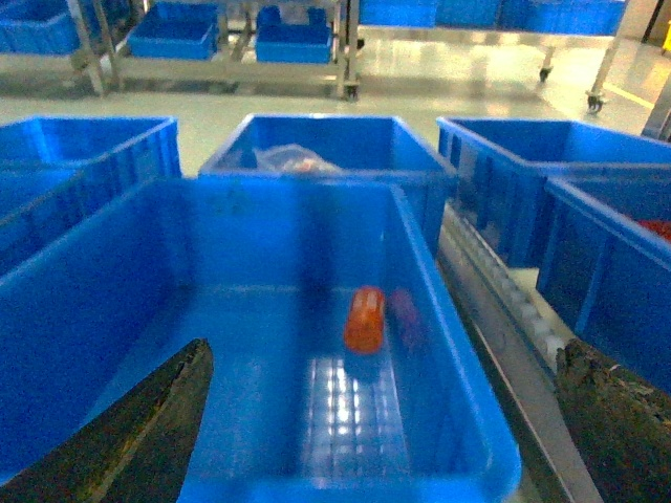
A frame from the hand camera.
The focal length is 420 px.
- Distance from the jaw tips to the small orange plastic cylinder cap at (364, 327) along the approach axis?
- 296mm
